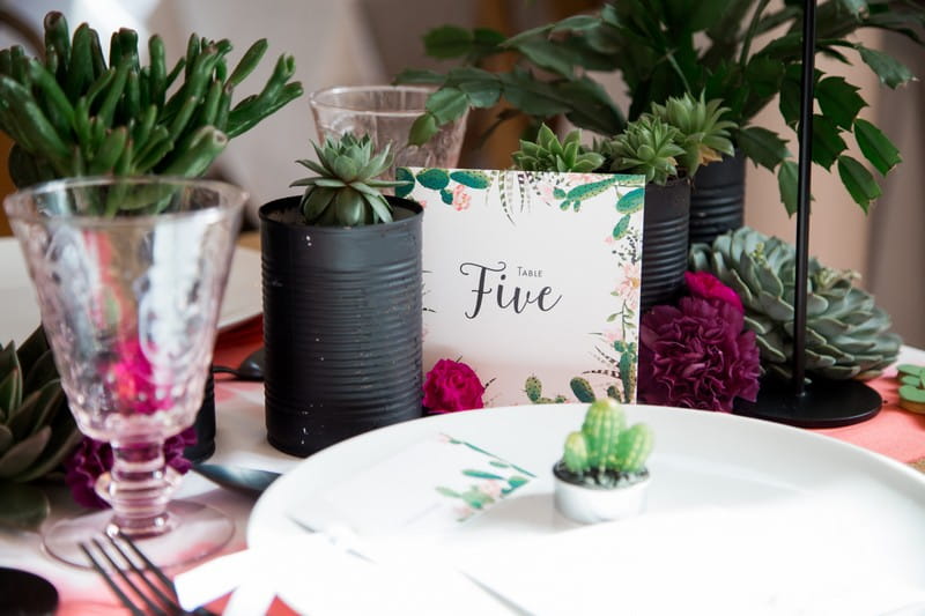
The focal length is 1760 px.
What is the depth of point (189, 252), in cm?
70.1
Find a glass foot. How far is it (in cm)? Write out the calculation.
Pixel: (160, 549)
Edge pixels: (42, 540), (234, 531)
Apparent size = √((234 − 42)² + (540 − 531)²) = 192 px
True size ≈ 8.3 cm
Distance from the camera = focal length × true size / apparent size = 1760 × 8.3 / 192 = 76.1 cm
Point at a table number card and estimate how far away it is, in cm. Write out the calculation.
Pixel: (533, 279)
Edge pixels: (448, 170), (626, 401)
Apparent size = √((626 − 448)² + (401 − 170)²) = 292 px
True size ≈ 14.7 cm
Distance from the camera = focal length × true size / apparent size = 1760 × 14.7 / 292 = 88.6 cm
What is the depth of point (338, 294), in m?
0.819
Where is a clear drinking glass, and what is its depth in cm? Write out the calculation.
Pixel: (386, 123)
Edge pixels: (310, 96), (461, 147)
Apparent size = √((461 − 310)² + (147 − 96)²) = 159 px
True size ≈ 9.0 cm
Distance from the camera = focal length × true size / apparent size = 1760 × 9.0 / 159 = 99.6 cm
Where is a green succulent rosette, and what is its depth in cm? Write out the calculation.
Pixel: (828, 308)
Edge pixels: (694, 245), (890, 363)
Apparent size = √((890 − 694)² + (363 − 245)²) = 229 px
True size ≈ 12.4 cm
Distance from the camera = focal length × true size / apparent size = 1760 × 12.4 / 229 = 95.3 cm
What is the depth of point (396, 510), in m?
0.741
